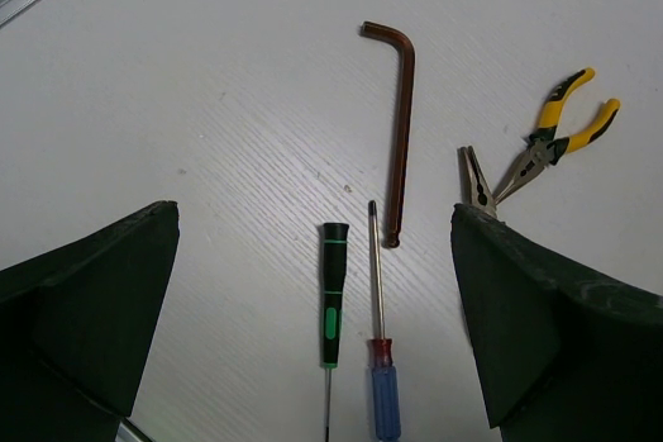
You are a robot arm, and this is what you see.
Operator: The pliers at [545, 151] — how far ahead of the fingertips along the approach axis?
(1) 19 cm
(2) 80 cm
(3) 9 cm
(4) 39 cm
Robot: (1)
Operator: distance camera the brown L-shaped hex key at [371, 31]
(1) 80 cm
(2) 20 cm
(3) 40 cm
(4) 10 cm
Robot: (3)
Operator: Robot, how far forward along the gripper's axis is the green screwdriver at [334, 233] from your fingertips?
(1) 5 cm
(2) 10 cm
(3) 18 cm
Robot: (2)
Operator: Does reaching the brown L-shaped hex key at [371, 31] mean moving the hand left or right?
(1) left
(2) right
Robot: (2)
Operator: Compared with the jaws, is the pliers at [545, 151] on the left or the right?
(1) left
(2) right
Robot: (2)
